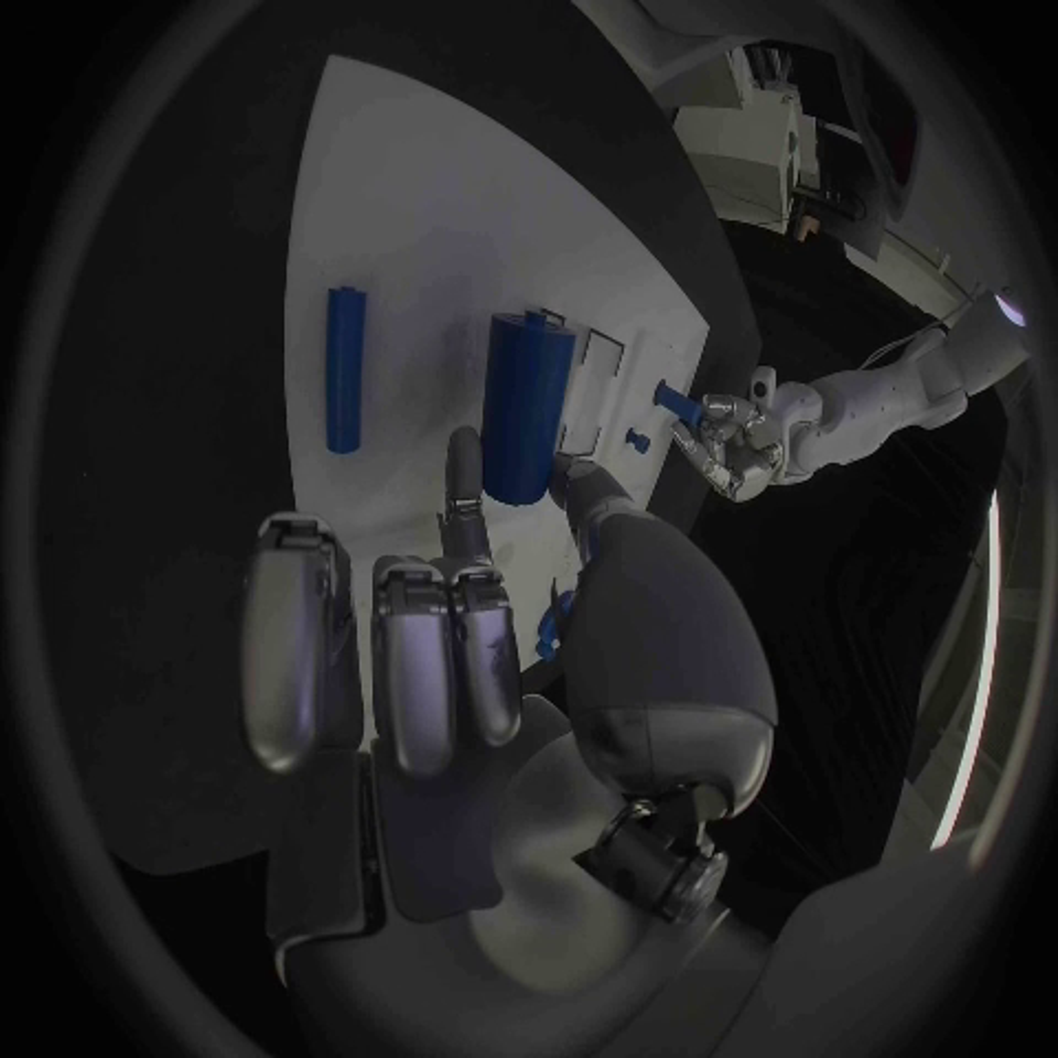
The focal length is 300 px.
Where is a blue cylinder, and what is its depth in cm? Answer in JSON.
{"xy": [530, 358], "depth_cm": 9.8}
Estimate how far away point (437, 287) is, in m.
0.108
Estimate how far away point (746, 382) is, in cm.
47.5
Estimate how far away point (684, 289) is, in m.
0.217
